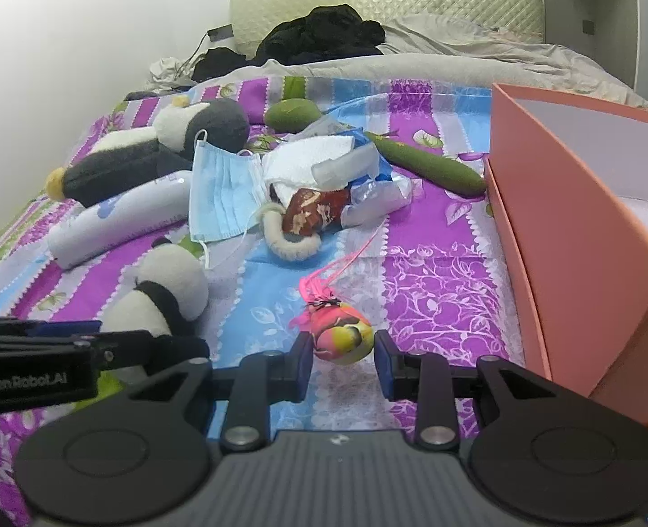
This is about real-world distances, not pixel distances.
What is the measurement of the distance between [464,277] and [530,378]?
15.9cm

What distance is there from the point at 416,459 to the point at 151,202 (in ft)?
1.256

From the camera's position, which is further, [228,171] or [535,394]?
[228,171]

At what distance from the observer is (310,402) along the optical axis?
0.171m

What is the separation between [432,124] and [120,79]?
1.666 meters

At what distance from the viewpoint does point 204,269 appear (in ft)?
0.933

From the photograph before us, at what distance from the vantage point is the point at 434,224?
29.4cm

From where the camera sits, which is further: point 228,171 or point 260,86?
point 260,86

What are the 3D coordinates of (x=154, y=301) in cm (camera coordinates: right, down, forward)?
(-10.8, 2.5, 19.3)

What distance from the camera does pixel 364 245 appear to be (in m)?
0.280

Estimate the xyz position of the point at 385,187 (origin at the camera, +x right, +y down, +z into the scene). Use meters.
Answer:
(0.055, -0.069, 0.293)

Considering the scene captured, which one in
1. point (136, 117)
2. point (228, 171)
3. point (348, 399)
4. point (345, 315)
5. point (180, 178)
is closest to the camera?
point (345, 315)

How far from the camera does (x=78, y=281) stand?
0.982ft

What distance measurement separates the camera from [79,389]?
0.312 ft

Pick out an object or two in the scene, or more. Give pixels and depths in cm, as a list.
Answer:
- panda (169, 277): 20.8 cm
- open orange box (583, 232): 10.1 cm

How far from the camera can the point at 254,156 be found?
1.453ft

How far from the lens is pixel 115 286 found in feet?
0.925

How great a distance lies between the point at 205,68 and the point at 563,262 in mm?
1943
